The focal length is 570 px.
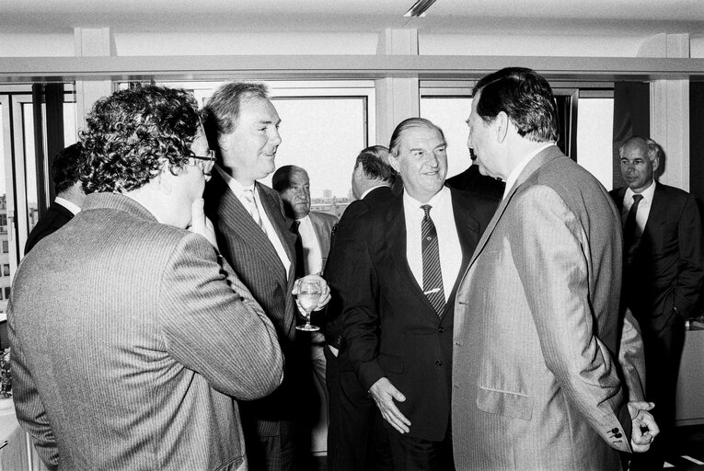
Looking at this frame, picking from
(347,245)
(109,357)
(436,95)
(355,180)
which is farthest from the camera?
(436,95)

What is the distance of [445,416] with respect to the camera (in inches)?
87.8

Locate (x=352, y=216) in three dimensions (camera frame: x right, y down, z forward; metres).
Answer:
(0.00, -0.12, 3.62)

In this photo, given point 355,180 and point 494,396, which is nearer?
point 494,396

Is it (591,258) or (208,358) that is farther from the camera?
(591,258)

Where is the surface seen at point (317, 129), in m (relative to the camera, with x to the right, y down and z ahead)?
(-0.38, -1.15, 6.18)

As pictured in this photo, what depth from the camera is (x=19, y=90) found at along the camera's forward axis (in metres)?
5.80

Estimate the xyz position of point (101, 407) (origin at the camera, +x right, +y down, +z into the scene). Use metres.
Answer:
(-0.50, 0.34, 1.14)

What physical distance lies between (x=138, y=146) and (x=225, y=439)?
673 mm

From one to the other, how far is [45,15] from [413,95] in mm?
3034

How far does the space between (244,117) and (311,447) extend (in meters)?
2.50

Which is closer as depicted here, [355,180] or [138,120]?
[138,120]

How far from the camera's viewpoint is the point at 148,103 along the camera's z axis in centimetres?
127

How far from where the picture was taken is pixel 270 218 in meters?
2.31

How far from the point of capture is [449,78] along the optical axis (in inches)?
193

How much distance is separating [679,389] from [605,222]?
363 cm

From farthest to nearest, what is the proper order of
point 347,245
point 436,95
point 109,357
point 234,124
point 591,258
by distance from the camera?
point 436,95, point 347,245, point 234,124, point 591,258, point 109,357

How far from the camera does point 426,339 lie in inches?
89.2

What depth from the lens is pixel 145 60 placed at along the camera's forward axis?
4332mm

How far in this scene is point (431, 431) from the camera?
7.30 feet

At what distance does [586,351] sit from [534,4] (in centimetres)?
379

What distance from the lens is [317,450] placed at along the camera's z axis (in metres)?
3.84

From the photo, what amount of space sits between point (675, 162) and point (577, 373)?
4744 millimetres
